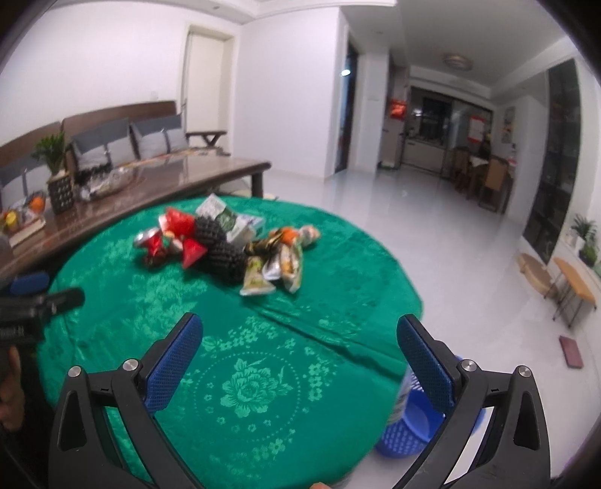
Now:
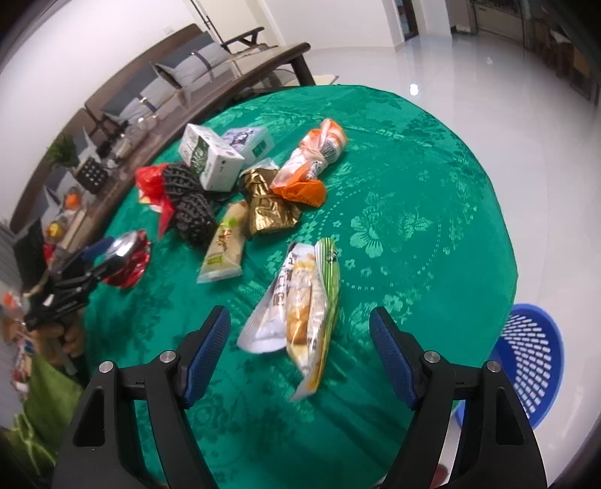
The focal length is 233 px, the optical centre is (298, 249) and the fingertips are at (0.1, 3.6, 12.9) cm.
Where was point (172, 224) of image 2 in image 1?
[201, 257]
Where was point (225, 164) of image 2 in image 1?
[247, 232]
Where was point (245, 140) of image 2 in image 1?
[252, 223]
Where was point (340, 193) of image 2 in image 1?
[313, 266]
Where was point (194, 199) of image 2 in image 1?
[229, 245]
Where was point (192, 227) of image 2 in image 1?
[235, 260]
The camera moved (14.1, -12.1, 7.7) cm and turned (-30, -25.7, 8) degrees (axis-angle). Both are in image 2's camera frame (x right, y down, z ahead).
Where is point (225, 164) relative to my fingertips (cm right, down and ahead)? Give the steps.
In image 1: (247, 232)
Lens distortion: small
Without the rotation = (247, 232) rotated by (30, 25.7, -8) degrees = (344, 90)
Parallax in x = 344 − 225 = 119 px
Pixels from centre = 344 − 298 = 46 px
Depth = (focal length × move right − pixels from centre × move ahead) ÷ parallax = (233 × 14.1 − 46 × 7.7) ÷ 119 = (3285.3 − 354.2) ÷ 119 = 2931.1 ÷ 119 = 24.6 cm
Right of the camera ≈ -8.4 cm
Down from the camera ≈ -9.8 cm
From the fingertips = (right, down, depth) − fingertips = (-8.4, -9.8, 24.6) − (0.1, 3.6, 12.9) = (-8.5, -13.4, 11.7) cm
Between the fingers? no
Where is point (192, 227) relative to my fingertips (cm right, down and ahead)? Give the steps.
In image 1: (235, 260)
Lens distortion: small
Without the rotation = (235, 260) rotated by (30, 25.7, -8) degrees = (335, 130)
Parallax in x = 335 − 192 = 143 px
Pixels from centre = 335 − 298 = 37 px
Depth = (focal length × move right − pixels from centre × move ahead) ÷ parallax = (233 × 14.1 − 37 × 7.7) ÷ 143 = (3285.3 − 284.9) ÷ 143 = 3000.4 ÷ 143 = 21.0 cm
Right of the camera ≈ -10.3 cm
Down from the camera ≈ -2.2 cm
From the fingertips = (right, down, depth) − fingertips = (-10.3, -2.2, 21.0) − (0.1, 3.6, 12.9) = (-10.4, -5.8, 8.1) cm
Between the fingers? no
